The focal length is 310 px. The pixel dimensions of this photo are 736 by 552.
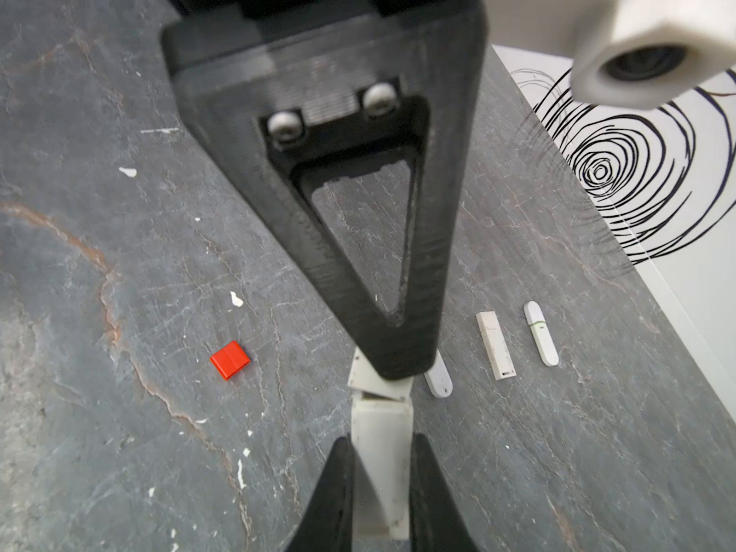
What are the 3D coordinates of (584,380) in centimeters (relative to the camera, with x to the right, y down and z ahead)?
(21.6, 9.7, 29.9)

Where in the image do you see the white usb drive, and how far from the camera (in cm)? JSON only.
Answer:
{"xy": [380, 478], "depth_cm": 7.5}

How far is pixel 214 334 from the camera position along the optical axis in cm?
20.2

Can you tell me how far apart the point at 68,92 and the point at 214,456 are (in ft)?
0.87

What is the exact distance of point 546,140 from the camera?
1.605 ft

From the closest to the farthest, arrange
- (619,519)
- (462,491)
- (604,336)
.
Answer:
1. (462,491)
2. (619,519)
3. (604,336)

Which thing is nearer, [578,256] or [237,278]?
[237,278]

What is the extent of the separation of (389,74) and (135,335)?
0.20m

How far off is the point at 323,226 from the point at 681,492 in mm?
422

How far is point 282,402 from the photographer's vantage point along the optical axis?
0.20m

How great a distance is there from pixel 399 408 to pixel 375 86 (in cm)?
7.3

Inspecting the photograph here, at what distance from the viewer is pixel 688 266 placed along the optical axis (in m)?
0.41

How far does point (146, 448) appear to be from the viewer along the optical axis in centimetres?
16.8

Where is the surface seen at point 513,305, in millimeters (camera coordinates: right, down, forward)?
(147, 28, 307)

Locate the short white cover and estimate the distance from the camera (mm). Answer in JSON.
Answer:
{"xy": [376, 380], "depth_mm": 85}

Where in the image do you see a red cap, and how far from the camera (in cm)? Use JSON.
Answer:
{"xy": [230, 361], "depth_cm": 19.2}

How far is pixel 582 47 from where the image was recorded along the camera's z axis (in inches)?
3.33

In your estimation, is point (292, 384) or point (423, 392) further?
point (423, 392)

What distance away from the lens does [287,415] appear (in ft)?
0.64

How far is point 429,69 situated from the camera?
0.06 meters
